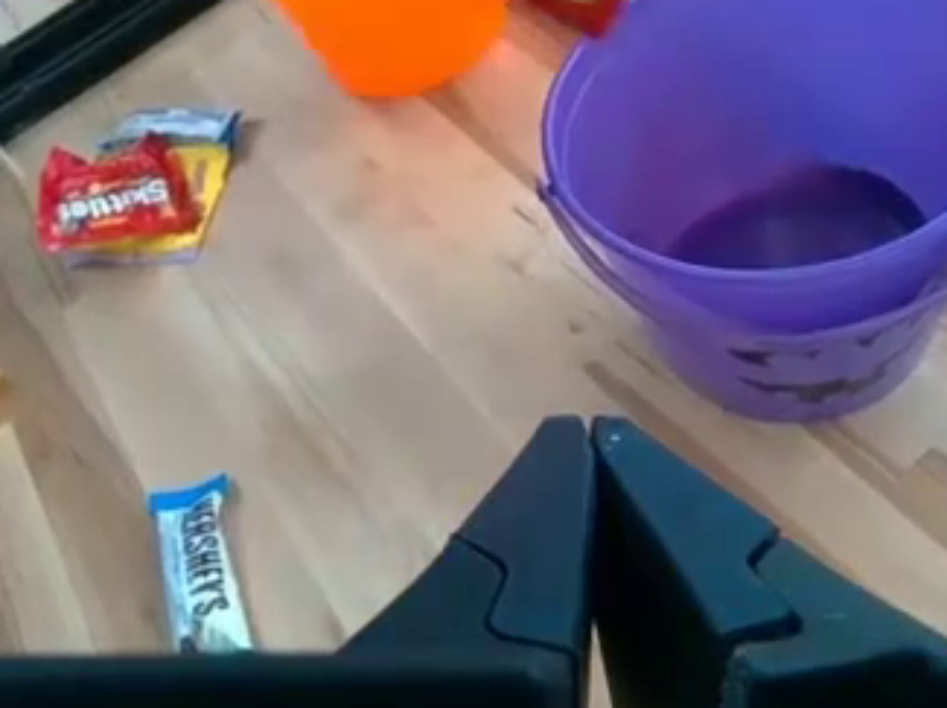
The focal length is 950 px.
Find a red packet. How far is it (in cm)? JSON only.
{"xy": [112, 202], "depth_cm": 49.6}
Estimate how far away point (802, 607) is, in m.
0.063
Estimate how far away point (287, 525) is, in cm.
38.4
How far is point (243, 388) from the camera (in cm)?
43.3
